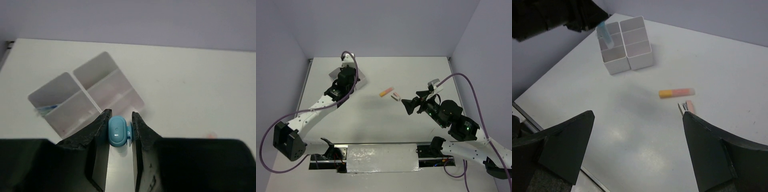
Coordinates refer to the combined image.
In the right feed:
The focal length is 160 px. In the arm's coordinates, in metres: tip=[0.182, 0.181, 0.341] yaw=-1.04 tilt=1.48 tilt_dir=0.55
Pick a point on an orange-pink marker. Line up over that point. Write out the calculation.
Orange-pink marker: at (676, 92)
Going straight down, the gripper lands at: (667, 171)
Error right in the image ≈ 0.051 m
Error up in the image ≈ 0.238 m
Image right, in the arm's axes = (cos(yaw), sin(yaw)) = (cos(-1.04), sin(-1.04)) = (0.506, -0.862)
Image up, in the arm's axes = (-sin(yaw), cos(yaw)) = (0.862, 0.506)
Move = error right * image right + error up * image up = 0.051 * (0.506, -0.862) + 0.238 * (0.862, 0.506) = (0.231, 0.076) m
Target = tip + move = (0.182, 0.181) + (0.231, 0.076) = (0.413, 0.257) m
Distance to move = sqrt(0.231^2 + 0.076^2) = 0.243 m
Lined up to begin with (within 0.02 m)? 0.243 >= 0.02, so no
